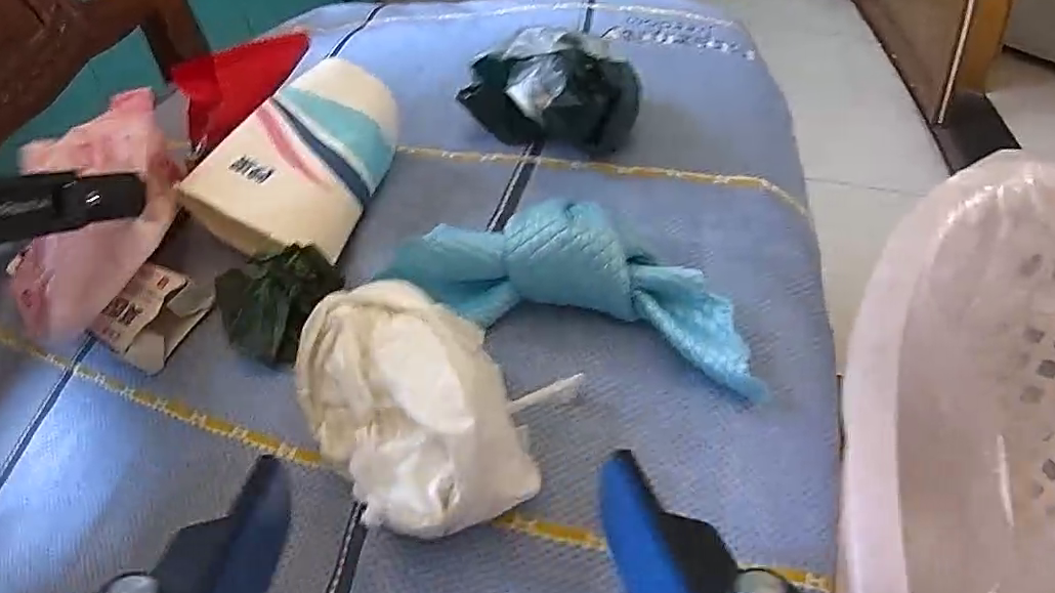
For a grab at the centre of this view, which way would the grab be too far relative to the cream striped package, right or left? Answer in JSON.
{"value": "right"}
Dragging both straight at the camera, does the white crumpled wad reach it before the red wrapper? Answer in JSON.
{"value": "yes"}
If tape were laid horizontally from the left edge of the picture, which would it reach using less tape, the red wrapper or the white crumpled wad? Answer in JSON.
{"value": "the red wrapper"}
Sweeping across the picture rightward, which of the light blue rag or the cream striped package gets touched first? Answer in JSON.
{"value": "the cream striped package"}
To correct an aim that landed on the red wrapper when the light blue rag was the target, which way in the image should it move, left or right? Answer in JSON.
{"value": "right"}
